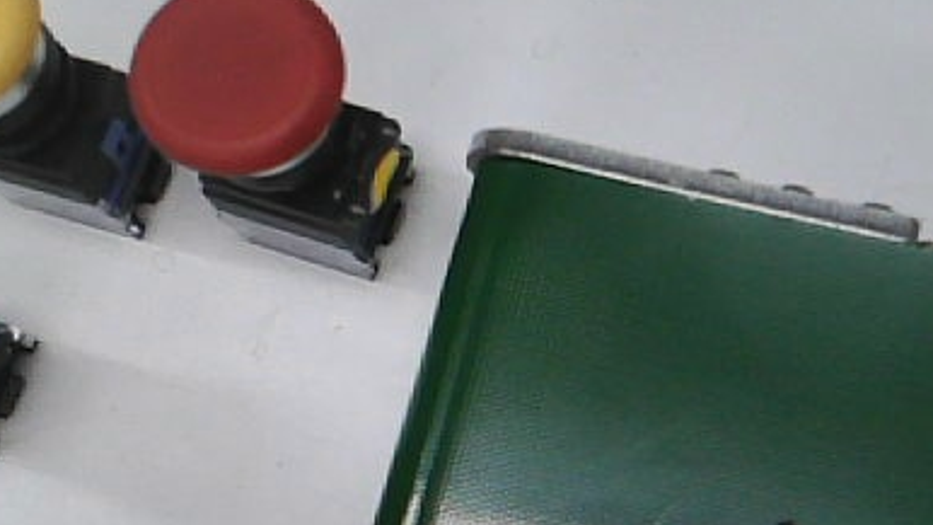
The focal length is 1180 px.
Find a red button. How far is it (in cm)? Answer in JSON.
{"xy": [238, 61], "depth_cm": 21.0}
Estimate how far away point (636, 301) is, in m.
0.204
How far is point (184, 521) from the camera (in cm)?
26.7
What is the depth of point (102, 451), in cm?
27.1
